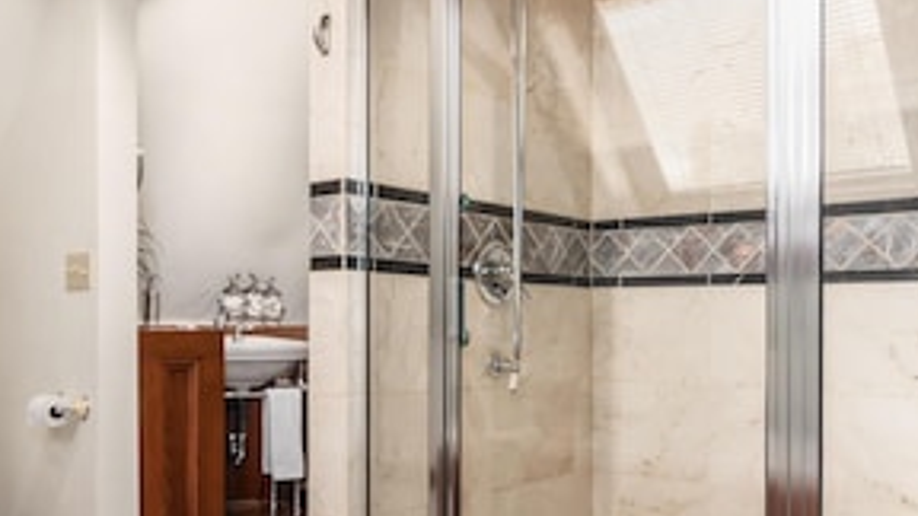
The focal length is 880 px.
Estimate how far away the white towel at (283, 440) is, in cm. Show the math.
Edge pixels: (283, 386), (285, 482)
Physical span ≈ 38.2 cm
Span in the image = sqrt((285 - 283)^2 + (482 - 386)^2) = 96 px
Depth = focal length * physical span / span in the image = 880 * 38.2 / 96 = 350.2 cm
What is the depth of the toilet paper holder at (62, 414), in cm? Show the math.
Edge pixels: (27, 409), (89, 416)
Physical span ≈ 18.3 cm
Span in the image = sqrt((89 - 27)^2 + (416 - 409)^2) = 62 px
Depth = focal length * physical span / span in the image = 880 * 18.3 / 62 = 259.7 cm
